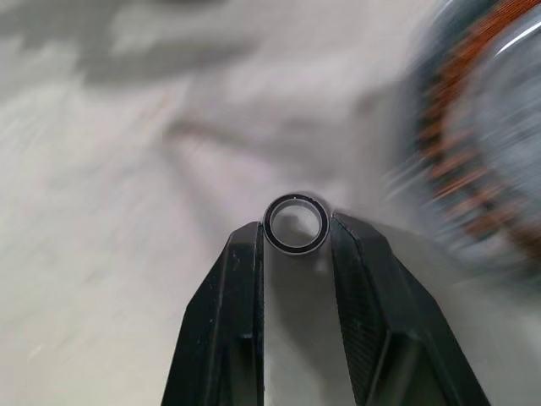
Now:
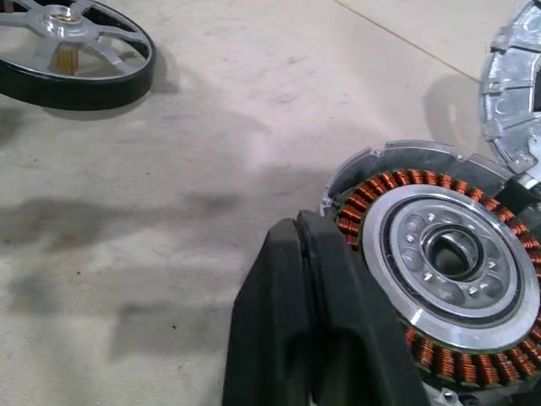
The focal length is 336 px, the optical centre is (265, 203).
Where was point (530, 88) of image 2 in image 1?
out of view
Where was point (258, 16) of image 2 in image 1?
out of view
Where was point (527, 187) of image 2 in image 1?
out of view
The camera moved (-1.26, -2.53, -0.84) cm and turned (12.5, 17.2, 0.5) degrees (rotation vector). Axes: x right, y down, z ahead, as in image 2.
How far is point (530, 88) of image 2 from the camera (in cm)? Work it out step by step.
Match in image 1: out of view, so can't triangulate
Depth by eye ~ 12.3 cm
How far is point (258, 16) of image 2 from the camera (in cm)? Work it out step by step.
Match in image 1: out of view, so can't triangulate
Depth by eye ~ 23.1 cm
